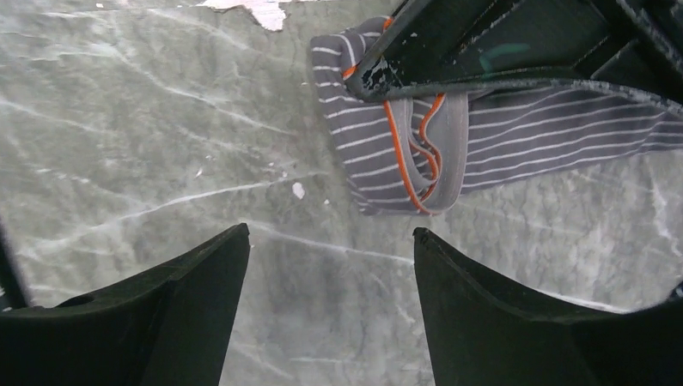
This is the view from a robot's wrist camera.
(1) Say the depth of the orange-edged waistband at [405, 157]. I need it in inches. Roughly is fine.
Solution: About 6 inches
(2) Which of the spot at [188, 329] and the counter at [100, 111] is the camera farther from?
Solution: The counter at [100, 111]
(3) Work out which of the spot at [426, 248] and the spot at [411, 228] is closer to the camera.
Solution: The spot at [426, 248]
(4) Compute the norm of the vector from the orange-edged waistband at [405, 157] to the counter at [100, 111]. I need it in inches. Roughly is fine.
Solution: About 5 inches
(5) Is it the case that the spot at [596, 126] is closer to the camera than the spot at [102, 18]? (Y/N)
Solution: N
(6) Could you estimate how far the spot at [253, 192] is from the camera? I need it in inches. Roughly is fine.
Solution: About 7 inches
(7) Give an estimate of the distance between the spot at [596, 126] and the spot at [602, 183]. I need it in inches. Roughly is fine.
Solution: About 2 inches
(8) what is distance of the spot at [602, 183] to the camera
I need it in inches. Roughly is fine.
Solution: About 8 inches
